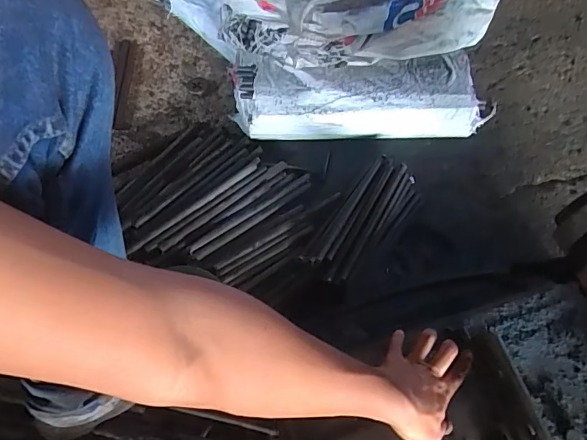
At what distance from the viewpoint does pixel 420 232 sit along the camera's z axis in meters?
0.692

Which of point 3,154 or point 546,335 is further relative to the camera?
point 546,335

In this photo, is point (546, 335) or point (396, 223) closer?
point (546, 335)

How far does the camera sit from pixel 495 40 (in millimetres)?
848

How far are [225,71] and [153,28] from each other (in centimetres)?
18.3

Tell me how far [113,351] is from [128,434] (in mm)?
367

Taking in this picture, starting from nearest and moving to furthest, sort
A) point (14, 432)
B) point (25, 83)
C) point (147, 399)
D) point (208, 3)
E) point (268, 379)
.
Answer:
1. point (25, 83)
2. point (147, 399)
3. point (268, 379)
4. point (14, 432)
5. point (208, 3)

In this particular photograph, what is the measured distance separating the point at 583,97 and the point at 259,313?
2.562 ft

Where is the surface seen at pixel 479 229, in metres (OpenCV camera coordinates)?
(0.289, 0.014, 0.703)

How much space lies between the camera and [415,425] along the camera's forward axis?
422mm

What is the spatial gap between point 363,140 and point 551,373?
0.426m

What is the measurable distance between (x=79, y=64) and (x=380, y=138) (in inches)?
21.76

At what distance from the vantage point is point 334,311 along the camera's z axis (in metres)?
0.642

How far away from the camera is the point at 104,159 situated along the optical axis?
0.326m

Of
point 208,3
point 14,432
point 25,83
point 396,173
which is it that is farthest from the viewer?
point 208,3

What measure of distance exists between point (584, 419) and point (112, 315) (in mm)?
541

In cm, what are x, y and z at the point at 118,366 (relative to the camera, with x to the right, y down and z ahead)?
(-9.4, 7.9, 24.3)

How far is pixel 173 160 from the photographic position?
70.8cm

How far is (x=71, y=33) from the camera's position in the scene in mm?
249

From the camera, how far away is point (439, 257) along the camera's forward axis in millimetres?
691

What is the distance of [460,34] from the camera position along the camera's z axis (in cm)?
70.1

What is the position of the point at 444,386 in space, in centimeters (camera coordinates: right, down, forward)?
(16.2, 17.9, 48.6)

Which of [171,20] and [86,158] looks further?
[171,20]
